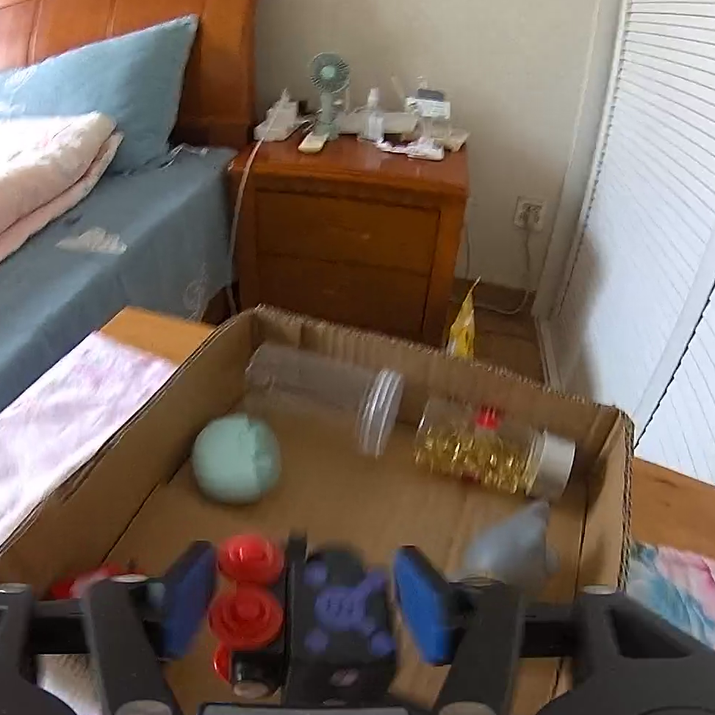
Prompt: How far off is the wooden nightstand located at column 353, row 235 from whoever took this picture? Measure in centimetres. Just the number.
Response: 106

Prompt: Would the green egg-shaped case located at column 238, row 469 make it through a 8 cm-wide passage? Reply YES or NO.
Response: YES

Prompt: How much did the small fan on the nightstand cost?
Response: The photo doesn't show what the fan cost, so I can't tell.

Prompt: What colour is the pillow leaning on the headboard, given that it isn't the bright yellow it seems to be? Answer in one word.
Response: Blue

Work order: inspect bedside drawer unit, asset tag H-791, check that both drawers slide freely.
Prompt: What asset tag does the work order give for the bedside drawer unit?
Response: The work order gives the asset tag as H-791.

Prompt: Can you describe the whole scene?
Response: This is a bedroom with a bed on the left, a wooden nightstand against the wall and white slatted doors on the right. In front is an open cardboard box holding clear plastic containers, a rounded pale green object and a few other small items. Dark gripper parts with blue pads are visible at the bottom.

